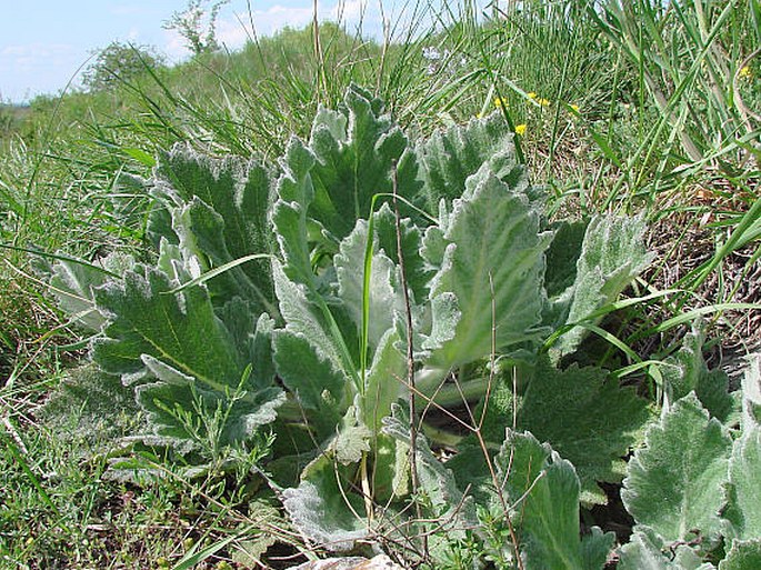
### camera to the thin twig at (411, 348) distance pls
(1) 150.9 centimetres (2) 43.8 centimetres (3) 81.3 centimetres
(3) 81.3 centimetres

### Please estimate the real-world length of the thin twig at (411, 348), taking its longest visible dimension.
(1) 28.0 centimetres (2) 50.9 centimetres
(1) 28.0 centimetres

